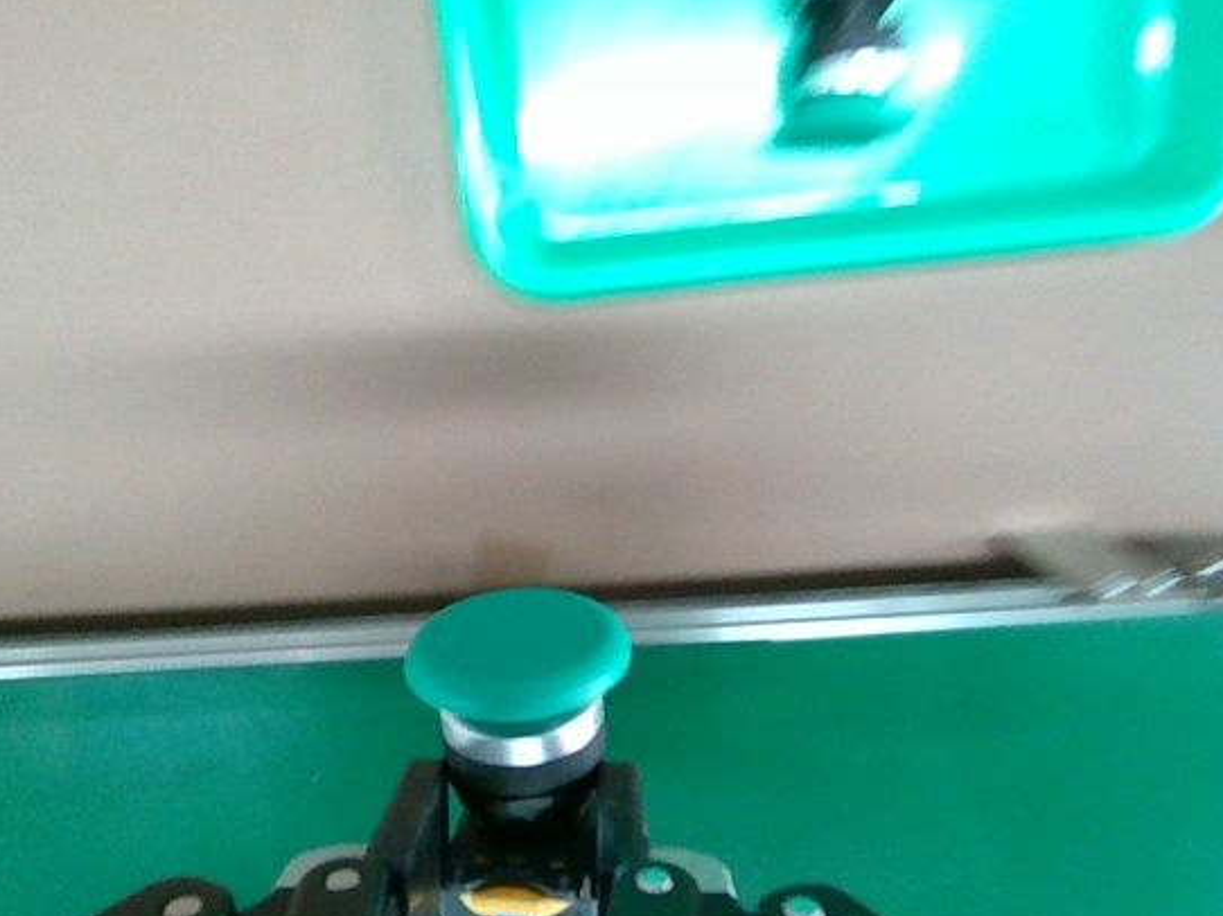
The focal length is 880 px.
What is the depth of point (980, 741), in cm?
28.1
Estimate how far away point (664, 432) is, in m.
0.323
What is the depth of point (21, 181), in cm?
30.2
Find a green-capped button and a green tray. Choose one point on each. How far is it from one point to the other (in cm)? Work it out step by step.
Green-capped button: at (524, 655), depth ~ 14.6 cm
Green tray: at (1097, 95), depth ~ 28.7 cm
Offset in the image plane ~ 24.1 cm
Depth offset = 28.7 - 14.6 = 14.1 cm
Straight-line distance = sqrt(offset in the image plane**2 + depth offset**2) = sqrt(24.1**2 + 14.1**2) = 27.9 cm
